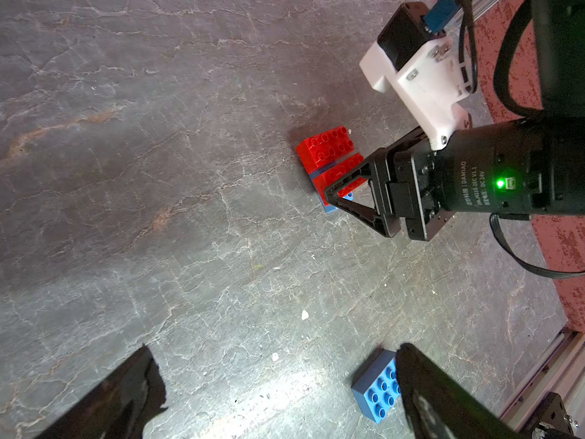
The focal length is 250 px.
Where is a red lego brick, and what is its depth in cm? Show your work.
Position in the image: (330, 145)
Endpoints: (301, 159), (348, 136)
Size in pixels = sqrt((348 - 301)^2 + (159 - 136)^2) = 52 px
Physical size: about 6.3 cm
Depth = focal length * physical size / size in pixels = 250 * 6.3 / 52 = 30.3 cm
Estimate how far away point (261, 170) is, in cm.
27.5
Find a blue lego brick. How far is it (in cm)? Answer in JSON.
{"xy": [377, 389], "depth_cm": 25.8}
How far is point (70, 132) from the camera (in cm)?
20.5
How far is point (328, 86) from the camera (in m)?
0.35
